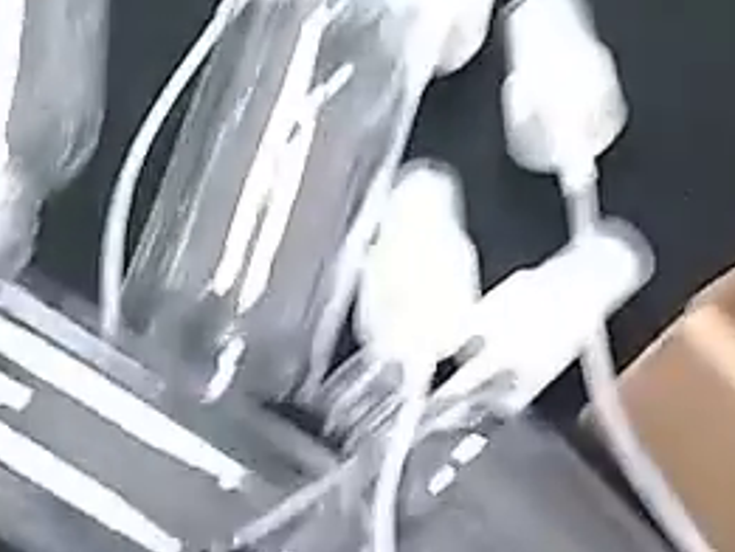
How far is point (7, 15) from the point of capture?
0.834 feet

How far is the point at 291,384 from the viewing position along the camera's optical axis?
0.798 feet

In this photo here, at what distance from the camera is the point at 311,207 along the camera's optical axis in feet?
0.816

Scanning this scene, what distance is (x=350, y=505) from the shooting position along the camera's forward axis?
22.6 cm

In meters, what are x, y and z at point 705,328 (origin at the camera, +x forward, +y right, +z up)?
(0.226, 0.059, -0.009)

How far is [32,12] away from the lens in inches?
10.14

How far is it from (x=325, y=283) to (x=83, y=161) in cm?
5.8

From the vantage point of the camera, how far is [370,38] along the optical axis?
0.889 ft

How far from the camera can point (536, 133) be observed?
287mm

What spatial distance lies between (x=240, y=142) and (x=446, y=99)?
66 millimetres

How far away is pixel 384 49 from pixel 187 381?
0.288 ft

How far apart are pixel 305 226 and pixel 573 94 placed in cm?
7.6

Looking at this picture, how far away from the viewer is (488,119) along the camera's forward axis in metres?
0.296

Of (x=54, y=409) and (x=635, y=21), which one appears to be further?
(x=635, y=21)

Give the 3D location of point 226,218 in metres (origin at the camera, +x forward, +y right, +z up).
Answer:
(0.239, -0.026, 0.011)

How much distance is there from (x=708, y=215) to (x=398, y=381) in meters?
0.096

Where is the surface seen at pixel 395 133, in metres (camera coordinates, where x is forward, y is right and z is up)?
(0.272, 0.006, 0.030)

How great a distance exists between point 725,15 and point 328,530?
17.5 centimetres

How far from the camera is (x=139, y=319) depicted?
0.776 ft

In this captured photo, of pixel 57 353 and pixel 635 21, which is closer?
pixel 57 353
